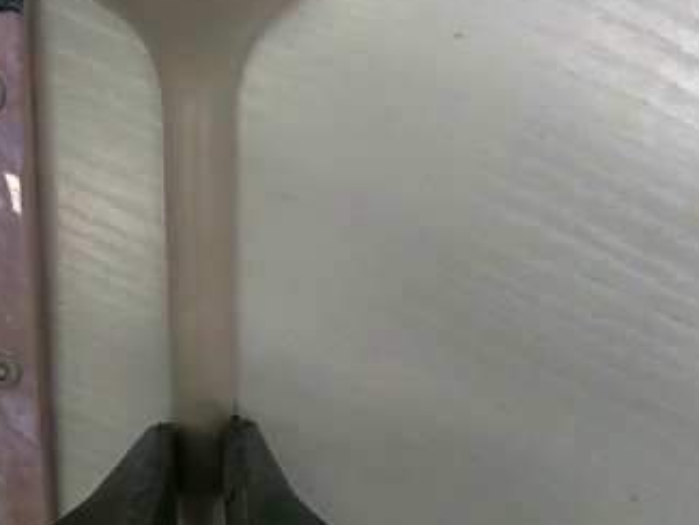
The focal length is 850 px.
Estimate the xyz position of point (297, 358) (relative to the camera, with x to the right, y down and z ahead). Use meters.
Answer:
(-0.009, 0.016, 0.143)

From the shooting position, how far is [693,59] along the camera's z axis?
13.3cm

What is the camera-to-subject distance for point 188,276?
13.7 centimetres

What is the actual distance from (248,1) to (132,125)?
0.027 m

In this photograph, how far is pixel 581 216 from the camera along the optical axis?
13.8 centimetres

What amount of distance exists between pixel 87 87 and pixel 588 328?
0.292ft

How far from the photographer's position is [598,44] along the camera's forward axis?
133mm

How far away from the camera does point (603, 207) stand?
0.452ft

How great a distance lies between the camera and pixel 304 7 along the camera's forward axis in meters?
0.132

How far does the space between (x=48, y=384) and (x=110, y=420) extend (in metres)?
0.013

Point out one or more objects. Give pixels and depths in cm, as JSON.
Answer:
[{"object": "beige spoon", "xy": [198, 201], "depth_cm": 13.4}, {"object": "pink-handled knife", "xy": [1, 289], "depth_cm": 13.7}]

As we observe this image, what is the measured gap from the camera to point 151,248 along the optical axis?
0.139m

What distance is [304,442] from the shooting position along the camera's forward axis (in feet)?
0.480

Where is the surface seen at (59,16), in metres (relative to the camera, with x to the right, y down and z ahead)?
(-0.046, -0.039, 0.132)
